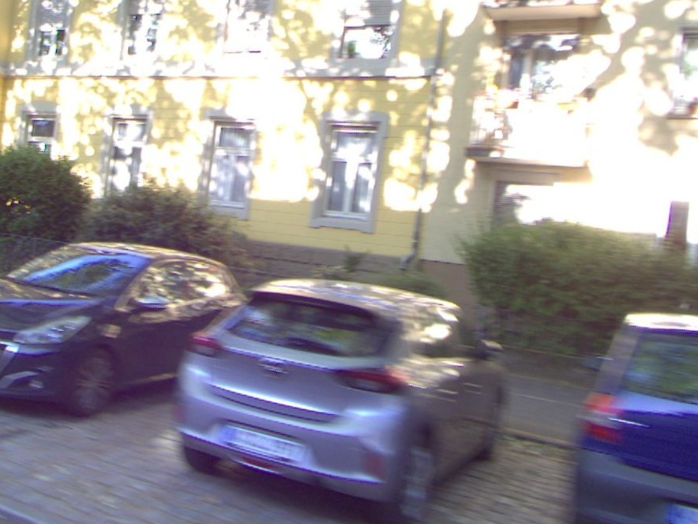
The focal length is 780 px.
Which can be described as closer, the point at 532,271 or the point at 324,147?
the point at 532,271

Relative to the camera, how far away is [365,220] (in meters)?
17.7

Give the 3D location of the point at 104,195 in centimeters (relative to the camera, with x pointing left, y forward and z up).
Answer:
(526, 1621, 138)

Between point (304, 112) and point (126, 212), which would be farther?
point (304, 112)

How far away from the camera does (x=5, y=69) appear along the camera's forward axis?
69.6 feet

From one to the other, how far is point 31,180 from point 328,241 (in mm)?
6767

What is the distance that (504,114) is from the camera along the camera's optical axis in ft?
54.4

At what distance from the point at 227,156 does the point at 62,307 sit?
1289cm

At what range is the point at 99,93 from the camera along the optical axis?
20.2 metres

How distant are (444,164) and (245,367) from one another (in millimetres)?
12531

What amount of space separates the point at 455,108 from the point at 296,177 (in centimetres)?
380

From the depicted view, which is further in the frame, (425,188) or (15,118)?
(15,118)

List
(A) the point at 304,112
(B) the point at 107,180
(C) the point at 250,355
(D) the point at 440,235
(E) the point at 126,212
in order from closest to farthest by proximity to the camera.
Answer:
(C) the point at 250,355 → (E) the point at 126,212 → (D) the point at 440,235 → (A) the point at 304,112 → (B) the point at 107,180

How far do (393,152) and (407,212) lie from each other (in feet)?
4.34

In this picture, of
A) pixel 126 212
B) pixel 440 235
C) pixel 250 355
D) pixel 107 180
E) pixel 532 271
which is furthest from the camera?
pixel 107 180

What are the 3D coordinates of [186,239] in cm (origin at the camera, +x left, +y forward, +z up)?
(336, 1585, 45)

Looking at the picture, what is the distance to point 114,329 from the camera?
6739 millimetres

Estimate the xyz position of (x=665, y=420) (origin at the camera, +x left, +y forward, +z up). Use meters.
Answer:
(-1.68, 4.64, -0.83)

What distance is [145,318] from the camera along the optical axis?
730 centimetres

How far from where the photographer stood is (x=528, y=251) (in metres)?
12.8

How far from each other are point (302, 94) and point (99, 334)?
12475 millimetres

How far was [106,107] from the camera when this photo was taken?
20036 mm

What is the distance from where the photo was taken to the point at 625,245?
14069 millimetres
